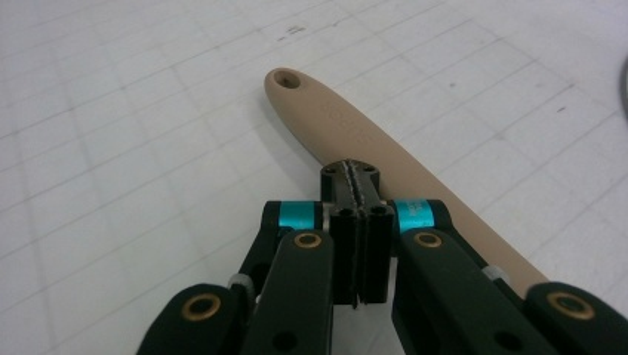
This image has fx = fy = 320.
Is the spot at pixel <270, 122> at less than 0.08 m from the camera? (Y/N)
N.
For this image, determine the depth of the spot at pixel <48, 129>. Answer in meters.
Around 0.139 m.
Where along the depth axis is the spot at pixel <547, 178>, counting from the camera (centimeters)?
The spot at pixel <547, 178> sits about 11.7 cm away.
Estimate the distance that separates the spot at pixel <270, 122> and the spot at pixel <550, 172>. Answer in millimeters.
It's about 110 mm.
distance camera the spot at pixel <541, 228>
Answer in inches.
I'd say 4.2 in.
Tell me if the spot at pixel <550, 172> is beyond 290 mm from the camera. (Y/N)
N.
